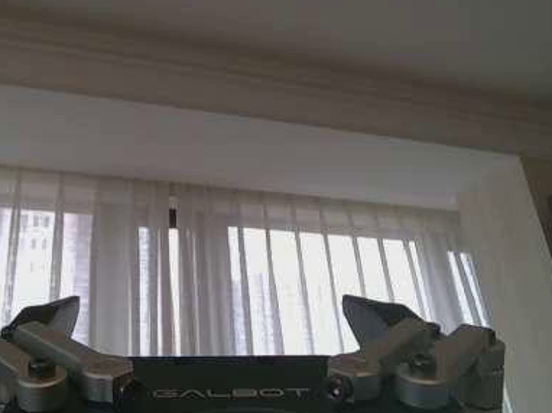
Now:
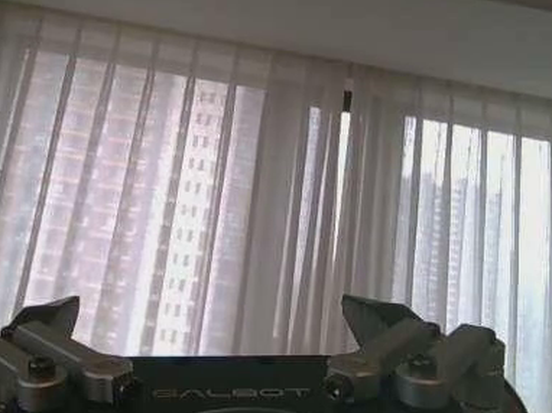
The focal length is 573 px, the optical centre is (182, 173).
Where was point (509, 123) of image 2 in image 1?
[315, 224]
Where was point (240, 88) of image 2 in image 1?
[67, 214]
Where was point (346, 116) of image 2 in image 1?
[173, 232]
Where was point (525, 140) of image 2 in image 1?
[330, 237]
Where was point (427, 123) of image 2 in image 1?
[247, 231]
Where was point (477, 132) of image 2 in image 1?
[291, 234]
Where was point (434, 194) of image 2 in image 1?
[262, 293]
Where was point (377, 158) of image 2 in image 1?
[207, 267]
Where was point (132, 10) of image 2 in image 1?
out of view
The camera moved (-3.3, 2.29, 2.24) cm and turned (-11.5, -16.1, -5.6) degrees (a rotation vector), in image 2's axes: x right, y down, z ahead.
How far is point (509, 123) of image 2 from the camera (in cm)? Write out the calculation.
Match in image 1: (315, 224)
Lens distortion: small
Without the rotation = (315, 224) rotated by (11.5, 16.1, 5.6) degrees = (501, 130)
Disparity in x = 501 - 509 = -8 px, too small to triangulate
Estimated depth ≈ 275.7 cm
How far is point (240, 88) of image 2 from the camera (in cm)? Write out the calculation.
Match in image 1: (67, 214)
Lens distortion: small
Without the rotation = (67, 214) rotated by (11.5, 16.1, 5.6) degrees = (232, 95)
Disparity in x = 232 - 240 = -8 px, too small to triangulate
Estimated depth ≈ 268.8 cm
